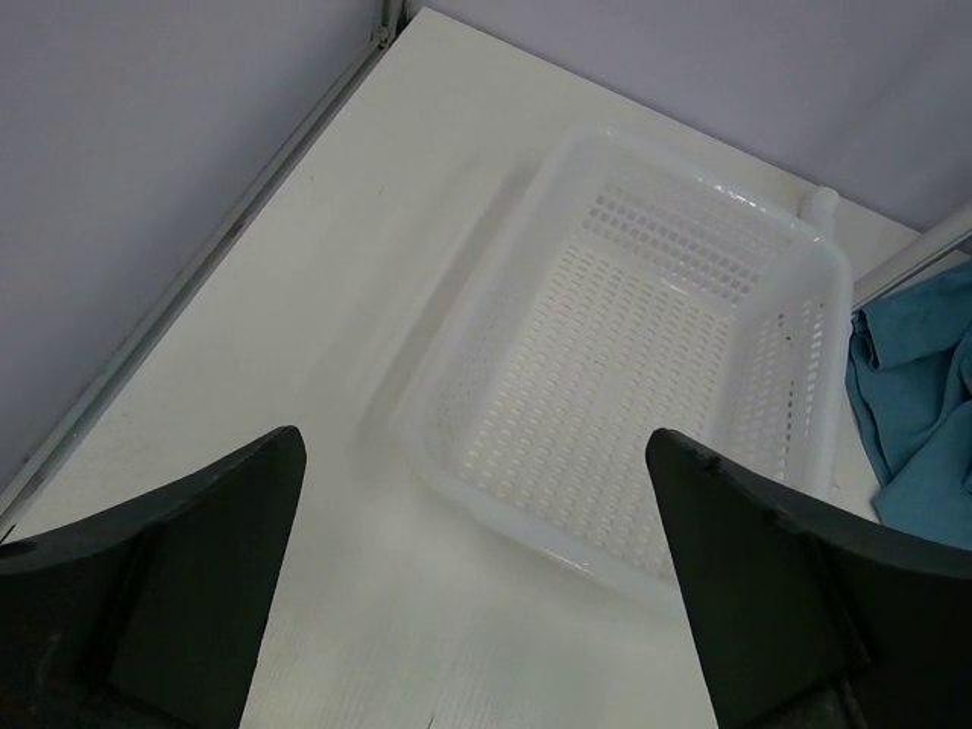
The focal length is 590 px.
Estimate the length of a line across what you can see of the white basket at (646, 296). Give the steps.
True span ≈ 26.5 cm
Edges: (471, 284), (831, 467)
Span in pixels = sqrt((831 - 471)^2 + (467 - 284)^2) = 404 px
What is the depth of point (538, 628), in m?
0.40
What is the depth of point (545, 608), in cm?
40.6
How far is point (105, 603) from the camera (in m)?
0.07
